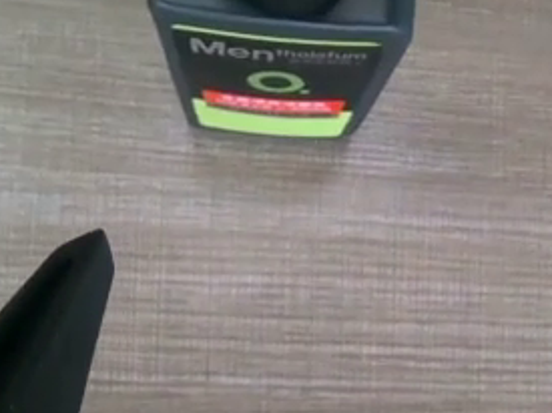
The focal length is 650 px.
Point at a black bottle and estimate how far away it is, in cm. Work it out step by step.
Location: (284, 23)
Edge pixels: (157, 30), (412, 30)
Size in the image = 412 - 157 = 255 px
Real size: about 6.0 cm
Distance = focal length * real size / size in the image = 650 * 6.0 / 255 = 15.3 cm
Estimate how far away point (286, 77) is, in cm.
17.8
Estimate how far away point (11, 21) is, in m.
0.235
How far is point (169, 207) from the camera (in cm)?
23.9
